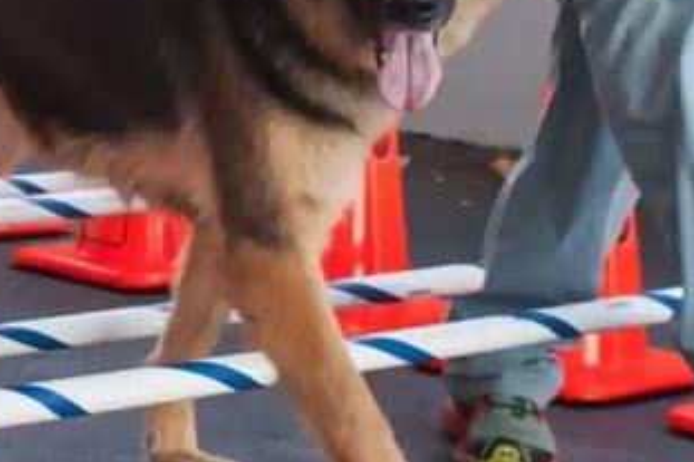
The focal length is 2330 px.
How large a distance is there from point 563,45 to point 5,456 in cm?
103

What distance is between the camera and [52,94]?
10.6 feet

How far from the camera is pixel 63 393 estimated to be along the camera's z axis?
280 cm

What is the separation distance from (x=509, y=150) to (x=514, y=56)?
0.84ft

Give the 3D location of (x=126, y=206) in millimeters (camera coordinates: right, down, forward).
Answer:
(-336, -37, 3537)

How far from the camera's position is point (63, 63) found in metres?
3.19

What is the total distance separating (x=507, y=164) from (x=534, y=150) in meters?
2.74

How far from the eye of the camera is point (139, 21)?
10.2 feet

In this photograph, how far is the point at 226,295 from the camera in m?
3.25

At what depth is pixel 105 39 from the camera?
3148 millimetres

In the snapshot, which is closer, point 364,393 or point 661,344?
point 364,393

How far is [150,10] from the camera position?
3.10 m

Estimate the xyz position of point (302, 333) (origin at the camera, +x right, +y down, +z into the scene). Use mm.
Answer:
(-56, 128, 2917)

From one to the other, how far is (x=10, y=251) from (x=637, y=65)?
235 centimetres

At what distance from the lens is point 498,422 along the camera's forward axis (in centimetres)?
349

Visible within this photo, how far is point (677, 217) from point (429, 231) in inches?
97.4

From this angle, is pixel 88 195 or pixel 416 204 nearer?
pixel 88 195

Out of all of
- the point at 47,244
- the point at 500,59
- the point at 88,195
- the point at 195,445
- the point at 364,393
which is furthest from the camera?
the point at 500,59

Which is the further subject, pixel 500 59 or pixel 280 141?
pixel 500 59

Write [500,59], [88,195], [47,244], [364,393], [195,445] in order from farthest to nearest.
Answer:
1. [500,59]
2. [47,244]
3. [88,195]
4. [195,445]
5. [364,393]

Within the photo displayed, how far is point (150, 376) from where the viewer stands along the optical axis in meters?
2.87

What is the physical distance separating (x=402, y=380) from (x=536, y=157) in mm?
688

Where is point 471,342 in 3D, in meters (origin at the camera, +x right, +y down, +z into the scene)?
(0.17, 0.15, 3.22)
